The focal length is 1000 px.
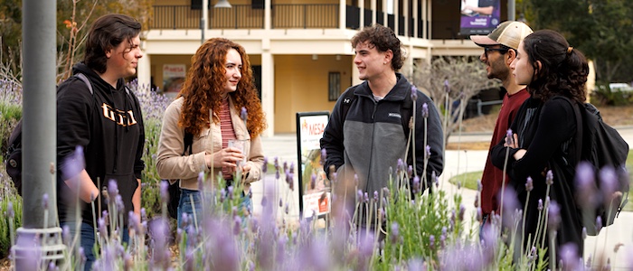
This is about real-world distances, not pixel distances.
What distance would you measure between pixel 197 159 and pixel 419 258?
1841 mm

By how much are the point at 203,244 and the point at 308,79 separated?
36.5 meters

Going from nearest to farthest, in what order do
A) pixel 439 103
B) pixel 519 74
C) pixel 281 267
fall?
pixel 281 267 → pixel 519 74 → pixel 439 103

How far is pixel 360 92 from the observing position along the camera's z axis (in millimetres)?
5297

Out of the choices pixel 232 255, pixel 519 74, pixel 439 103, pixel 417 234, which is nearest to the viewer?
pixel 232 255

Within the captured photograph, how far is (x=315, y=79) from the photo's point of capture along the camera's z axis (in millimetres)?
39812

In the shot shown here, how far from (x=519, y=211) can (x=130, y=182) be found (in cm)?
186

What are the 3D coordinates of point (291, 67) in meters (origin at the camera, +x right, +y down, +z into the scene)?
(-0.97, -2.67, 39.25)

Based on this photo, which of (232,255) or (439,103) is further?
(439,103)

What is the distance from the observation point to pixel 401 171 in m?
3.93

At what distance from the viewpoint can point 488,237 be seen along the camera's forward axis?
328 cm

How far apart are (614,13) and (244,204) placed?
41881mm

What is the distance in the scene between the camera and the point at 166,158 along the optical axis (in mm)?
5098

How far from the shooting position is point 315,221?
3807mm

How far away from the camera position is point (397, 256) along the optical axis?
3.87 metres

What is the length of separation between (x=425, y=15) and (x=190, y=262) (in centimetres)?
4207

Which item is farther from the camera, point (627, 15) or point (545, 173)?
point (627, 15)

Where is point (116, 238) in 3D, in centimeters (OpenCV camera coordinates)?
(-74, 38, 369)

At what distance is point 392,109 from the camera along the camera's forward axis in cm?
516

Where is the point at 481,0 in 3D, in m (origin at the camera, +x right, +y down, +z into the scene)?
(3.31, -2.71, 20.14)

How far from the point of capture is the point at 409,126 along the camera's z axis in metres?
4.96

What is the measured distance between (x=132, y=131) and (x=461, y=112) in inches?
321

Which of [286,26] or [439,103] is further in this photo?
[286,26]
